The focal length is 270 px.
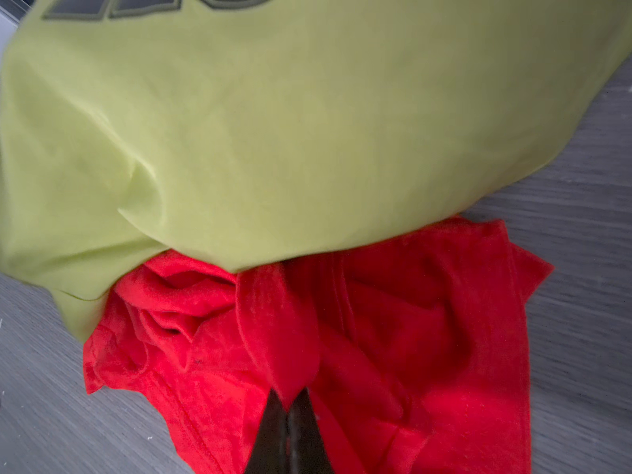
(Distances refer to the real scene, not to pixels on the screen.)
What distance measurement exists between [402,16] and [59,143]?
0.120 meters

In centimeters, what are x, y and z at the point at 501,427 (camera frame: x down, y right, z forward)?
(7.7, 7.9, 12.3)

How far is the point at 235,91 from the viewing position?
6.6 centimetres

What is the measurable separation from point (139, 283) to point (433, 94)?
0.135 meters

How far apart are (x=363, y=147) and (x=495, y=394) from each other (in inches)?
4.80

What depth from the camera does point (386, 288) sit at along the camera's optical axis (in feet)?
0.458

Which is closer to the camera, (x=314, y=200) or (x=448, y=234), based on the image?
(x=314, y=200)

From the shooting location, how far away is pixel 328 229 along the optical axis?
0.240 feet

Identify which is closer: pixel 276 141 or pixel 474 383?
pixel 276 141

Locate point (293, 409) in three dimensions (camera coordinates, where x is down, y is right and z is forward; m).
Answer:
(0.046, -0.007, 0.075)

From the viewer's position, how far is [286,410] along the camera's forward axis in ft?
0.245

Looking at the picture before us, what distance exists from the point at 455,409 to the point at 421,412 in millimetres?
16

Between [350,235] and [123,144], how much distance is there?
0.071 m

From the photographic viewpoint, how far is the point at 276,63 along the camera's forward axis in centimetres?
6.7

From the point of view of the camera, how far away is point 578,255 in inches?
5.17

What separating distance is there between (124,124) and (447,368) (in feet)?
0.509

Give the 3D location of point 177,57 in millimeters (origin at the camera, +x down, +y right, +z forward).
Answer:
(-44, -37, 67)

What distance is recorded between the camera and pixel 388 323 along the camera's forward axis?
134 millimetres

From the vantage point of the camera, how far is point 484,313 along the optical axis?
0.130m

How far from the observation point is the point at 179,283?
0.397 ft

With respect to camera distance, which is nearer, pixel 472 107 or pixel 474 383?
pixel 472 107
